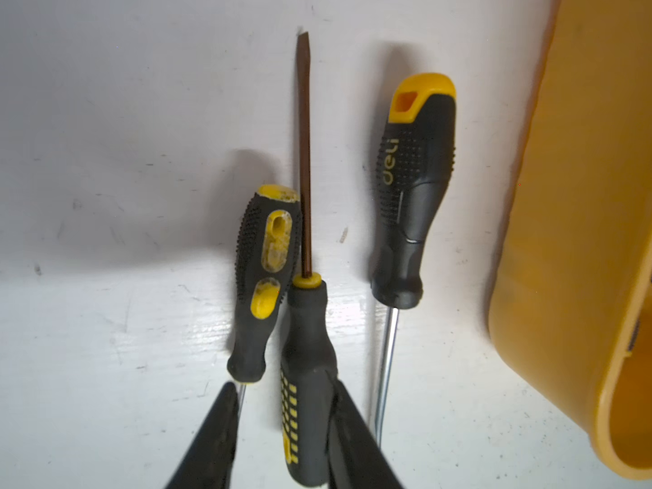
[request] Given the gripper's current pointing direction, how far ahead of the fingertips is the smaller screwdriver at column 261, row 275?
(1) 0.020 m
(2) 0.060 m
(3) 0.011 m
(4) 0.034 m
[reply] (4)
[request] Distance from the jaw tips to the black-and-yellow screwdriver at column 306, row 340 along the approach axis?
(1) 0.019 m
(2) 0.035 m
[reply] (2)
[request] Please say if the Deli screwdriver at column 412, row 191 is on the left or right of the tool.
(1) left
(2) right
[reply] (2)
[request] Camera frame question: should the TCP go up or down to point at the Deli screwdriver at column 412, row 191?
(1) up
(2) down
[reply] (1)
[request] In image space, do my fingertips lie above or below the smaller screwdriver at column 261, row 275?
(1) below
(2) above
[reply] (1)
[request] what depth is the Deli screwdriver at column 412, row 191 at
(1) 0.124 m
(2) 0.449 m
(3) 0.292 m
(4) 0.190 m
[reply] (1)
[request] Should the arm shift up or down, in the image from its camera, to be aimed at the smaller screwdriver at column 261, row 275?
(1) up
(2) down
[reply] (1)
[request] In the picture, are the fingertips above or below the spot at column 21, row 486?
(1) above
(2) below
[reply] (1)
